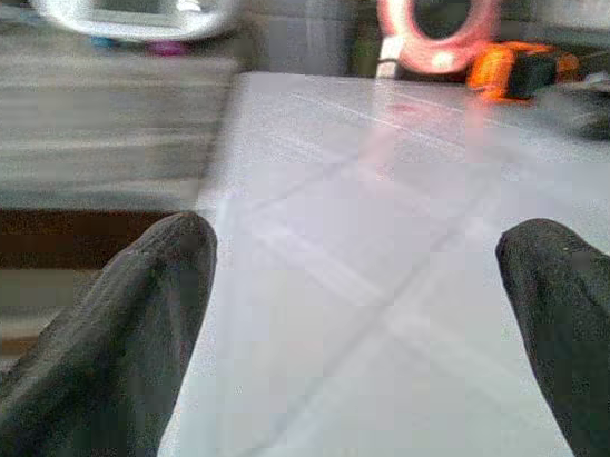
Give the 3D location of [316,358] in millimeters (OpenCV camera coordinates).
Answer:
(5, 52, 183)

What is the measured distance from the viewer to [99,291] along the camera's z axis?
68mm

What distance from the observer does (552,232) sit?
3.42 inches

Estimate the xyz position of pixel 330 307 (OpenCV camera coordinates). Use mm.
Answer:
(12, 36, 210)

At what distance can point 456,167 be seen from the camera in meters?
0.366

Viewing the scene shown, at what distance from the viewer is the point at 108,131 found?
1.226ft

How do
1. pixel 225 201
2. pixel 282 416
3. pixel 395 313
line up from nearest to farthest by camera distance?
1. pixel 282 416
2. pixel 395 313
3. pixel 225 201

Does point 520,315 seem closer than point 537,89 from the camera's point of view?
Yes

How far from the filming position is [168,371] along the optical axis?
0.255 feet

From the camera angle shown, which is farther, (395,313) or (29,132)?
(29,132)

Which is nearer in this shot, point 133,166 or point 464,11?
point 133,166

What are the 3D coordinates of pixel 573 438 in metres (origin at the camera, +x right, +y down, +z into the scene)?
(0.044, 0.035, 0.074)

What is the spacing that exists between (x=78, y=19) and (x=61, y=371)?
27.11 inches

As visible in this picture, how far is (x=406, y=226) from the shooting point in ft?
0.912

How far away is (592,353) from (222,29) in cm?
67.0

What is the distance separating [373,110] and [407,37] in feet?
0.481

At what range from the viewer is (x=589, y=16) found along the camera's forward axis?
58.9cm

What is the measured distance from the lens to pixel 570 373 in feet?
0.242

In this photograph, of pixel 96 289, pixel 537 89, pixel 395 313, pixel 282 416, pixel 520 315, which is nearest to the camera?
pixel 96 289

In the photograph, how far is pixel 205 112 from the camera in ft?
1.418

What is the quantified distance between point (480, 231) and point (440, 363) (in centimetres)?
12.1

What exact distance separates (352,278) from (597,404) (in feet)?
0.536

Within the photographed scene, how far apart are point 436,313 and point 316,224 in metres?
0.093
